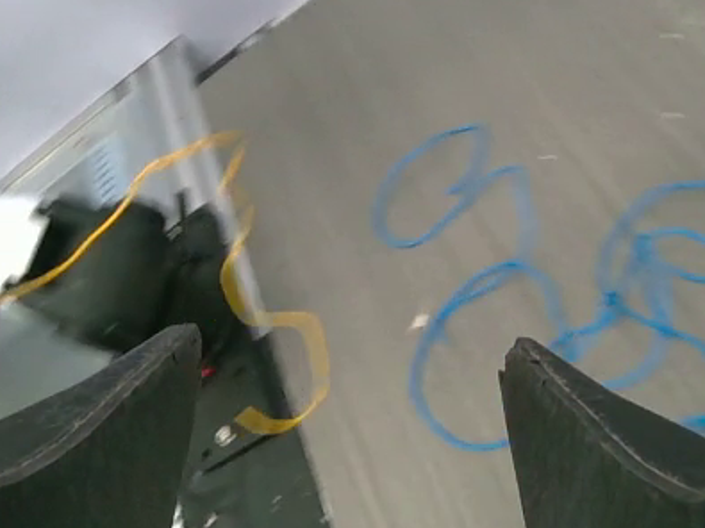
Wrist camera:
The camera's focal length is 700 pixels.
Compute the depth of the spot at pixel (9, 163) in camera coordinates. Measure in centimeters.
Approx. 71.6 centimeters.
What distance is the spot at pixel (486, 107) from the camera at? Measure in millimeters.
Approx. 458 millimeters.
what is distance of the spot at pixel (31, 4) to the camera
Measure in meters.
Approx. 0.596 meters.
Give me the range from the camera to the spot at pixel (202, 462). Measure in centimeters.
Approx. 45.7 centimeters.
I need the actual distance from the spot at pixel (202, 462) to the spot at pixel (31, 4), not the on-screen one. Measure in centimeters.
Approx. 41.8 centimeters.
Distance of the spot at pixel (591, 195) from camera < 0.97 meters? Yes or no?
Yes.
